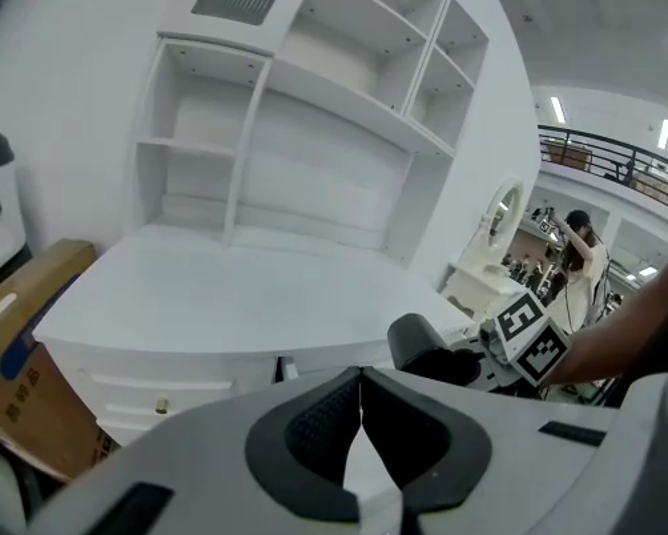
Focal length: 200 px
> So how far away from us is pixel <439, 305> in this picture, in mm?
Its depth is about 619 millimetres.
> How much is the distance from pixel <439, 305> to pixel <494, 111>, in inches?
Somewhere around 51.9 inches.
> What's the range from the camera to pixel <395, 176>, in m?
Somewhere near 0.863 metres.
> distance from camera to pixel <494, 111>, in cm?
Around 83.8 centimetres.
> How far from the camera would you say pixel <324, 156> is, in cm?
Somewhere near 72.0 centimetres.
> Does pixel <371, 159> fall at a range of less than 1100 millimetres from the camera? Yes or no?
Yes.
